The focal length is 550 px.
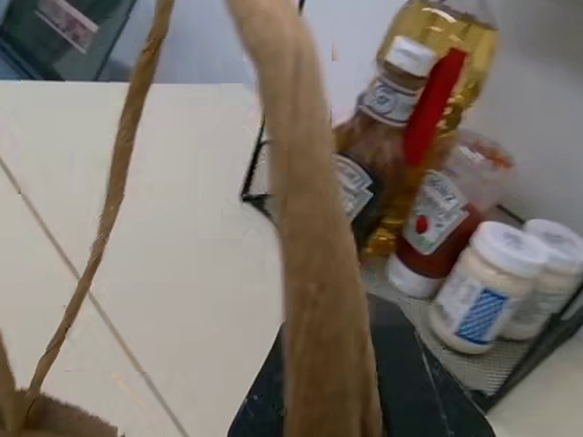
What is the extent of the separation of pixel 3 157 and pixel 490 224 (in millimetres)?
434

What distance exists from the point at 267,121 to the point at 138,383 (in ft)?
1.027

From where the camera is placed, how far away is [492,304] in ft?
1.443

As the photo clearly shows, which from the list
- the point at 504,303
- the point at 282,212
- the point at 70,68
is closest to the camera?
the point at 282,212

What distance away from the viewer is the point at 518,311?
0.454 meters

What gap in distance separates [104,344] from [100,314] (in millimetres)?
29

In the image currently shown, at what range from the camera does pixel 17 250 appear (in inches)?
15.98

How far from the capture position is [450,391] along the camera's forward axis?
6.8cm

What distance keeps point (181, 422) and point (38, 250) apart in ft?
0.599

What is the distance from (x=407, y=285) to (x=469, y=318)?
7.3cm

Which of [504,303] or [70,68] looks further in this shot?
[70,68]

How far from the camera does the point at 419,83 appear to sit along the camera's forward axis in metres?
0.464

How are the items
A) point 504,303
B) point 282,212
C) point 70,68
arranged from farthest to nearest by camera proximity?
1. point 70,68
2. point 504,303
3. point 282,212

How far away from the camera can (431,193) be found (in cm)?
48.6

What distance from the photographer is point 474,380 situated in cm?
44.4

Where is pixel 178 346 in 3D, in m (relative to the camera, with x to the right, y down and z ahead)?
(-0.079, 0.089, 0.377)

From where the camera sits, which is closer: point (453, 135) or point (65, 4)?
point (453, 135)

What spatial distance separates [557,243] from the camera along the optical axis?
47.0 cm

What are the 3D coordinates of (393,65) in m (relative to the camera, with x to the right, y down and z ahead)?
(0.082, -0.122, 0.454)

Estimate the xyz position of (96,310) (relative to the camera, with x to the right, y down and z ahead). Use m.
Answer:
(-0.137, 0.064, 0.381)

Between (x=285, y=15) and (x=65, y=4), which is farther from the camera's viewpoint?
(x=65, y=4)

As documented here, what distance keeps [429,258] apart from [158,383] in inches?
10.35

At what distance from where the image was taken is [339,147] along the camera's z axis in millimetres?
491
